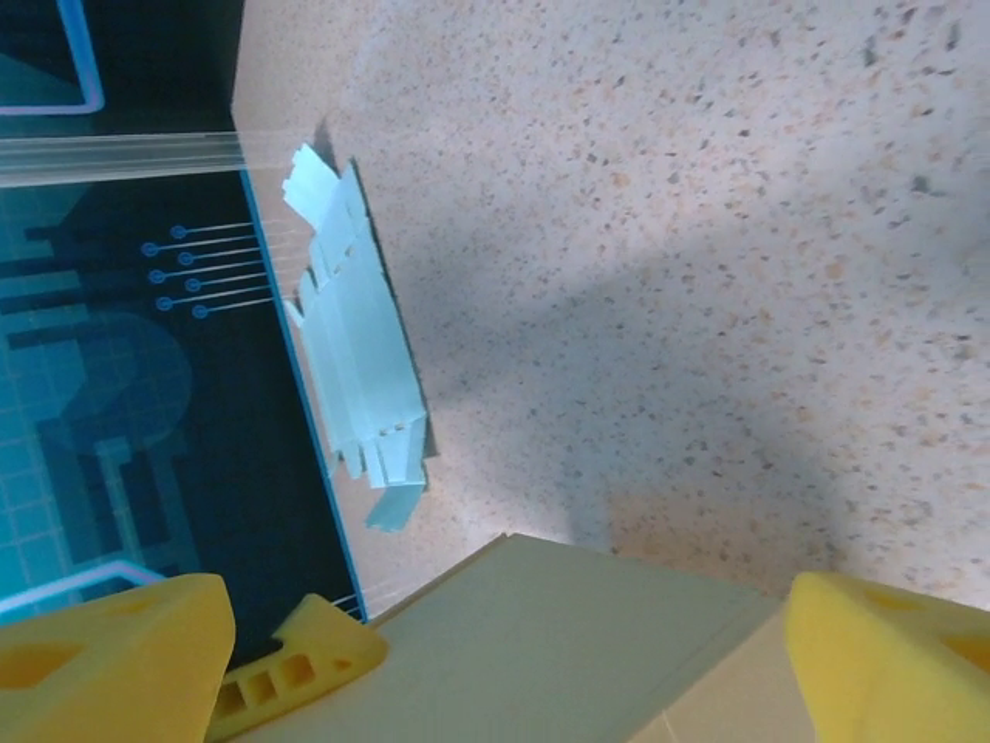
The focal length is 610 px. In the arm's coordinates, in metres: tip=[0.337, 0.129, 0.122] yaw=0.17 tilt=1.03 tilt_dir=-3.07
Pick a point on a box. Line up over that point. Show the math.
Box: at (573, 652)
Where the gripper would land: (900, 425)
Offset right in the image: about -0.037 m
Offset up in the image: about -0.067 m
Image right, in the arm's axes = (cos(yaw), sin(yaw)) = (cos(0.17), sin(0.17)) = (0.986, 0.169)
Image up, in the arm's axes = (-sin(yaw), cos(yaw)) = (-0.169, 0.986)
Move = offset right * image right + offset up * image up = -0.037 * (0.986, 0.169) + (-0.067) * (-0.169, 0.986) = (-0.025, -0.072) m
New position = tip + move = (0.337, 0.129) + (-0.025, -0.072) = (0.312, 0.057) m
Length of the move = sqrt((-0.025)^2 + (-0.072)^2) = 0.076 m
Lined up already (within 0.02 m)? 0.076 >= 0.02, so no
